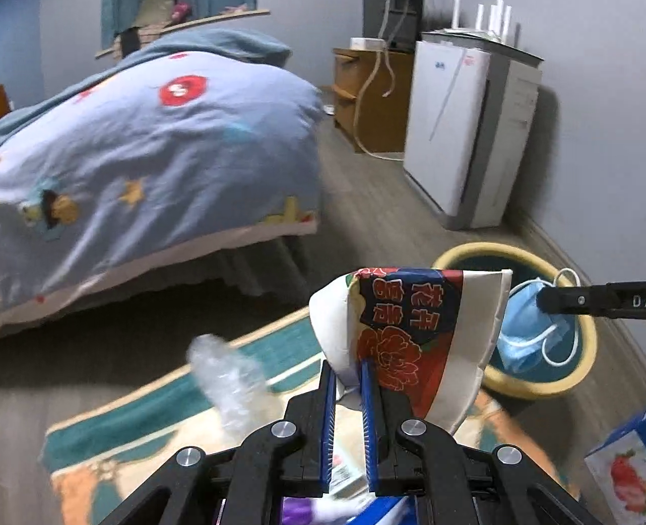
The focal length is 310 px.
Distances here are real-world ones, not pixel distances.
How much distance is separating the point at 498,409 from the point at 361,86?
4.267 ft

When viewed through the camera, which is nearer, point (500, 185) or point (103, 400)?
point (103, 400)

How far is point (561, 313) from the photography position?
161mm

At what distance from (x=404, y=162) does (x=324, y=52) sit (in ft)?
6.681

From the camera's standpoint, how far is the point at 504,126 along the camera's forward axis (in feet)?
2.290

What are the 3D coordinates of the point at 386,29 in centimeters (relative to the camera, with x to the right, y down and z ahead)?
(23.6, -100.2, 102.6)

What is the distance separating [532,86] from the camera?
0.617m

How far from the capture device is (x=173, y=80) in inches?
15.09

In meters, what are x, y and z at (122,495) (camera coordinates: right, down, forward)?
(-0.222, 0.233, 0.204)

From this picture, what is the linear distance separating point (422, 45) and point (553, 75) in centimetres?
42.7

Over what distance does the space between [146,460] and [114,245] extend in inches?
12.61

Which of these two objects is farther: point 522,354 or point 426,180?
point 426,180

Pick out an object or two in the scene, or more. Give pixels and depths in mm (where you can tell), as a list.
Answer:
- crushed paper bowl [415, 333]: 112 mm
- bed [123, 161]: 375 mm
- bin [567, 378]: 256 mm
- mask [526, 328]: 186 mm
- crumpled clear plastic bottle [229, 378]
- white appliance [471, 126]: 703 mm

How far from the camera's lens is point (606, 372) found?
495 mm

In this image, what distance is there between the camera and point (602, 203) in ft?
1.822

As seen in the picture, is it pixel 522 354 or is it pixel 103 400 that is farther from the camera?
pixel 103 400

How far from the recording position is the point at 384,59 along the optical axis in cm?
108.6

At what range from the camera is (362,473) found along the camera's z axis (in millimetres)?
227
